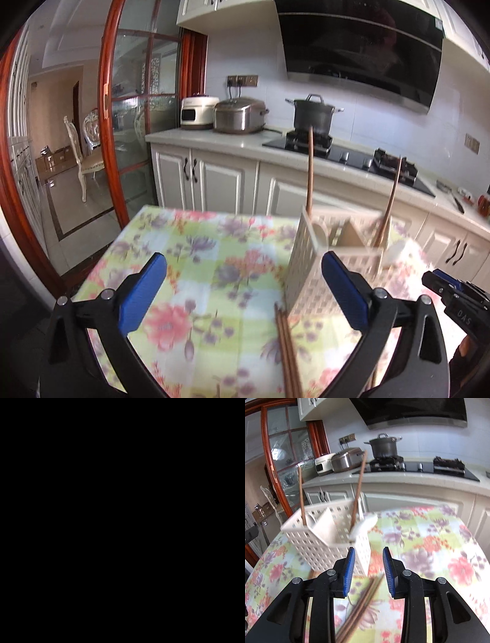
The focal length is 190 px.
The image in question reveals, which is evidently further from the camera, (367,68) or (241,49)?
(241,49)

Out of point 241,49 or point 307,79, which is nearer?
point 307,79

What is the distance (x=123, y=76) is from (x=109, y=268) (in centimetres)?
121.4

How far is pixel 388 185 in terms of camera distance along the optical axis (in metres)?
0.51

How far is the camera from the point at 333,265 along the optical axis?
0.317ft

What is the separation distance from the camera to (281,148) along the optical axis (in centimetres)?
76.1

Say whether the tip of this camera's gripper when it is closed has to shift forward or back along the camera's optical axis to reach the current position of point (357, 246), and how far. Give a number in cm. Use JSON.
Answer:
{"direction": "forward", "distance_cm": 6.9}

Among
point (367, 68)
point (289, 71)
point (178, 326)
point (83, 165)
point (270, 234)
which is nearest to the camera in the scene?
point (178, 326)

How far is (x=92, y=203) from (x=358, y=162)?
2.64 metres

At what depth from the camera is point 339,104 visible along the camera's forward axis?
0.95m

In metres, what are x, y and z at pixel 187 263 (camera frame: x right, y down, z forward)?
(-0.104, 0.113, 0.326)

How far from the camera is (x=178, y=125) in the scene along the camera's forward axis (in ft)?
4.70

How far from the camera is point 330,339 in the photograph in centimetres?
19.8

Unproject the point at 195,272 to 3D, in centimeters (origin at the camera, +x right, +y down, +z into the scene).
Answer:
(-8.6, 12.4, 30.7)

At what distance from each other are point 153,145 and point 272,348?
1.20 metres

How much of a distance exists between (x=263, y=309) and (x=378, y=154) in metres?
0.87

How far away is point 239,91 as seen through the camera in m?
1.23

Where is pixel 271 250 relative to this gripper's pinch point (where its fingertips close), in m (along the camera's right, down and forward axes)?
(0.055, 0.064, 0.238)

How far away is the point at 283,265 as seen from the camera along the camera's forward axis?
334 millimetres

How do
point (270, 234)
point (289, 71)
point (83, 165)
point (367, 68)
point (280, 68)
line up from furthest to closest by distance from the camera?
point (83, 165)
point (280, 68)
point (289, 71)
point (367, 68)
point (270, 234)

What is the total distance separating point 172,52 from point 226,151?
1.12 meters

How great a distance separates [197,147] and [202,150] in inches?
1.11

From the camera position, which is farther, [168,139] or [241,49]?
[241,49]

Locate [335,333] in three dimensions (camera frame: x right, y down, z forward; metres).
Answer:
(0.136, 0.196, 0.205)

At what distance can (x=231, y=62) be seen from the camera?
114.9 centimetres

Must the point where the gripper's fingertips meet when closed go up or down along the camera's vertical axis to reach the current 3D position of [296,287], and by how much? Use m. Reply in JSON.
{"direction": "down", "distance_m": 0.073}

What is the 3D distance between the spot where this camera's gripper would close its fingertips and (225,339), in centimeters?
17.0
